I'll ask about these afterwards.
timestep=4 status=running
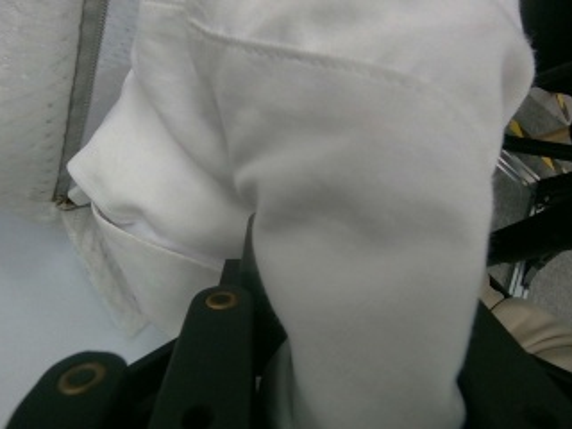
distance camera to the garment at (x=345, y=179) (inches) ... 2.3
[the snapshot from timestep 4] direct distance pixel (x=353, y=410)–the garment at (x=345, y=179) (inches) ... 1.5
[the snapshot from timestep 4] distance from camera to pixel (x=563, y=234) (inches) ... 17.7
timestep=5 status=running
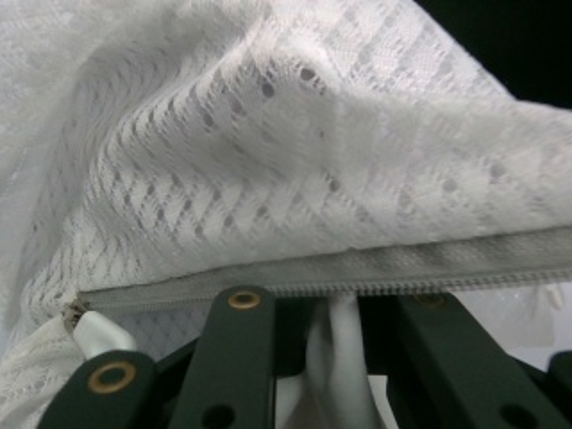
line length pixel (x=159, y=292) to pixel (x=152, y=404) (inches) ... 1.9
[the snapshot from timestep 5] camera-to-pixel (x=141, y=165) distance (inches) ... 3.9
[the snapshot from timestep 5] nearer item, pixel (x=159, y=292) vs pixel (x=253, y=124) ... pixel (x=253, y=124)
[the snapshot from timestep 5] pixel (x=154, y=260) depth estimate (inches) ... 3.9
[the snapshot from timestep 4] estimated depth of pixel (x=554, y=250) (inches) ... 18.8
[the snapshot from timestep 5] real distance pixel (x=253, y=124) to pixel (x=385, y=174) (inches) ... 1.2
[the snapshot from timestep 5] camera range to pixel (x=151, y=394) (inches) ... 2.3
